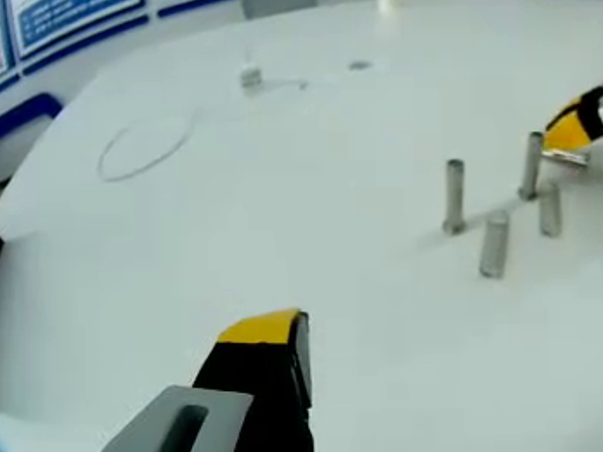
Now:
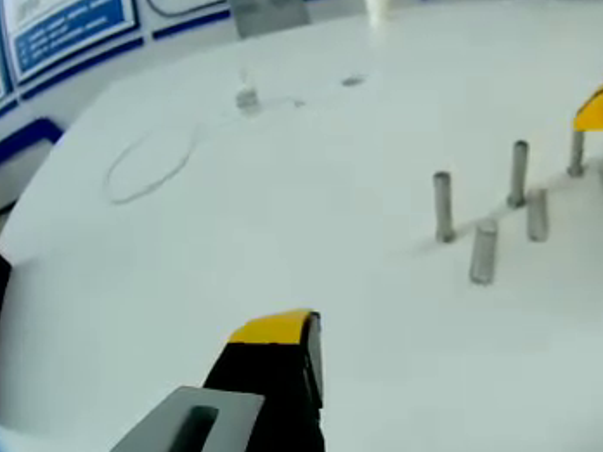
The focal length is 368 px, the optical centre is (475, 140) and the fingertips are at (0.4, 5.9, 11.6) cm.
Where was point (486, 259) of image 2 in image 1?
[496, 252]
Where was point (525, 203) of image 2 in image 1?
[538, 196]
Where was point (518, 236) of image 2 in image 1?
[531, 230]
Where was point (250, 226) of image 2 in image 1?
[247, 211]
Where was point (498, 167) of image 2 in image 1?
[510, 157]
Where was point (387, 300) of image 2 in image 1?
[390, 293]
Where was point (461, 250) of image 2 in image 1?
[471, 242]
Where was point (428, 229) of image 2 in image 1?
[437, 220]
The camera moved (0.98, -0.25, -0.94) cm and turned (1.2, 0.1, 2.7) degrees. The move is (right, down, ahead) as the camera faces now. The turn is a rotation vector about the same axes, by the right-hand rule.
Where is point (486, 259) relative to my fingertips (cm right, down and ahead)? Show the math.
Match in image 1: (496, 252)
Lens distortion: small
Corrected for the turn = (496, 252) rotated by (-1.2, -0.1, -2.7) degrees = (501, 259)
Disparity in x = 501 - 486 = 15 px
Pixels from centre = 501 - 475 = 26 px
Depth = (focal length · move right - pixels from centre · move ahead) / disparity = (368 · 0.98 - 26 · (-0.94)) / 15 = (360.64 - (-24.44)) / 15 = 385.08 / 15 = 25.7 cm
Right of the camera ≈ 0.8 cm
Down from the camera ≈ 8.6 cm
From the fingertips = (right, down, depth) - fingertips = (0.8, 8.6, 25.7) - (0.4, 5.9, 11.6) = (0.4, 2.7, 14.1) cm
Between the fingers? no
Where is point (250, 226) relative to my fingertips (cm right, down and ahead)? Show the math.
Match in image 1: (247, 211)
Lens distortion: too large to triangulate
Estimated depth ≈ 27.1 cm
Right of the camera ≈ -19.6 cm
Down from the camera ≈ 7.4 cm
From the fingertips = (right, down, depth) - fingertips = (-19.6, 7.4, 27.1) - (0.4, 5.9, 11.6) = (-20.0, 1.5, 15.5) cm
Between the fingers? no
